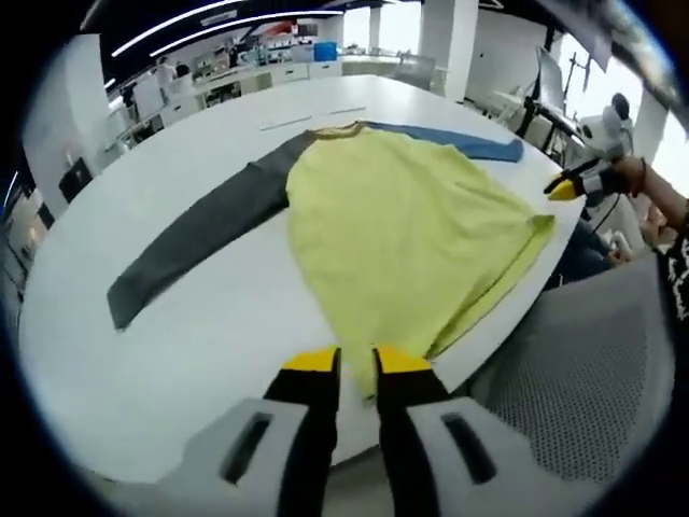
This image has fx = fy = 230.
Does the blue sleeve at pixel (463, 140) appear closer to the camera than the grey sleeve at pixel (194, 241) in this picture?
No.

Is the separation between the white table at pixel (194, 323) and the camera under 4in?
No.

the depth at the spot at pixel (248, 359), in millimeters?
165mm.

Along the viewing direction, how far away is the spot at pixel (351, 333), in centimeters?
18.5cm.

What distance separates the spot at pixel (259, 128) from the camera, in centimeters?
45.8cm.

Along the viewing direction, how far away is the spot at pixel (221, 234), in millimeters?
250mm.

